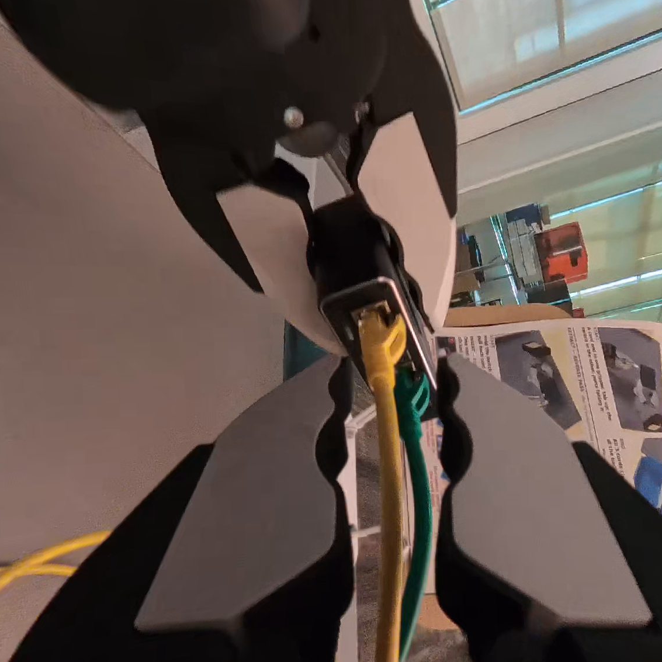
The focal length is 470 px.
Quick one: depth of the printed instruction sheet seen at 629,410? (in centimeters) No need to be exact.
46 centimeters
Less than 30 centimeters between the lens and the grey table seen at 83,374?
No
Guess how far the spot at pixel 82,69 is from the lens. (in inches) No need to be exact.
3 inches
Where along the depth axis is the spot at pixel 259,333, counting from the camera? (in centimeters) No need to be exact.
56 centimeters
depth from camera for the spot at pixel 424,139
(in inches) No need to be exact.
6 inches
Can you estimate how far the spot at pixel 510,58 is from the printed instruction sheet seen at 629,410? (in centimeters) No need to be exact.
330 centimeters
